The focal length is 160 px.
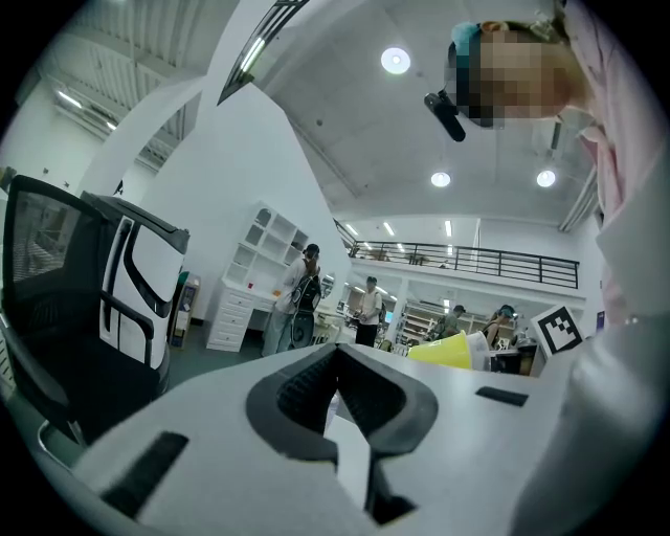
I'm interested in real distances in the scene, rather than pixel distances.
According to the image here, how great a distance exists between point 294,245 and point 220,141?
185.1 centimetres

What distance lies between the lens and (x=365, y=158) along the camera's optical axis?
16.823ft

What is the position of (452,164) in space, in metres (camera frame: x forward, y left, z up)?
(3.877, -3.849, 3.314)

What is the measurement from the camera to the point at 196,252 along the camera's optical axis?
154.7 centimetres

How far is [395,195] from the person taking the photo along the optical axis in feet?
18.663

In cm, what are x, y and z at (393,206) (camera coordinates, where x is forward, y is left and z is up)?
(567.5, -227.1, 231.7)

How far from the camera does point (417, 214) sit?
510.5 cm

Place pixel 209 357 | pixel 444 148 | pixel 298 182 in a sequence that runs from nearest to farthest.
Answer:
pixel 209 357 < pixel 298 182 < pixel 444 148

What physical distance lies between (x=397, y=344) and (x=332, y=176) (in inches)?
262.56

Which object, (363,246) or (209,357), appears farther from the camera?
(363,246)

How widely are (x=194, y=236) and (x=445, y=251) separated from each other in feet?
20.353

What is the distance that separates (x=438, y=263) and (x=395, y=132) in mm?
4381

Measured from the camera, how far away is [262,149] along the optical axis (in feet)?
6.266

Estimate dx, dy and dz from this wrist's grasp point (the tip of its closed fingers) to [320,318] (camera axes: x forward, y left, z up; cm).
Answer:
(267.5, 25.3, -90.1)

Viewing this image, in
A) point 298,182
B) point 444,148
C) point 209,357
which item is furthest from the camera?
point 444,148

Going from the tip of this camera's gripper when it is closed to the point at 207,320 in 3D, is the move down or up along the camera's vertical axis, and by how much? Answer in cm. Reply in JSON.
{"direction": "down", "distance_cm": 61.2}

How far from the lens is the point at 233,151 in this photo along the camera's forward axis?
5.386ft

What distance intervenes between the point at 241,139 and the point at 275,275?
2.095 m

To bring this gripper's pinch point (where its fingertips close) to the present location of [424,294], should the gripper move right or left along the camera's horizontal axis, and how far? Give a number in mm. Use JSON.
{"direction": "right", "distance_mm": 3136}

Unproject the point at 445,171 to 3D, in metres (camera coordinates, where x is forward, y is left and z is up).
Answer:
(4.193, -3.751, 3.230)

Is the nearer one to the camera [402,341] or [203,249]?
[203,249]

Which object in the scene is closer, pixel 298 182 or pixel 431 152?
pixel 298 182

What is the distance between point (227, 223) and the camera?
5.844ft

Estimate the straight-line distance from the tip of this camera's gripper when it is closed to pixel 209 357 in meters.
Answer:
1.863

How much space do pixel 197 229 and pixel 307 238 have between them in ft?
5.234

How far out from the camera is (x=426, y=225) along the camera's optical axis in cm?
540.8

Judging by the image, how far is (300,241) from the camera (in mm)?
2550
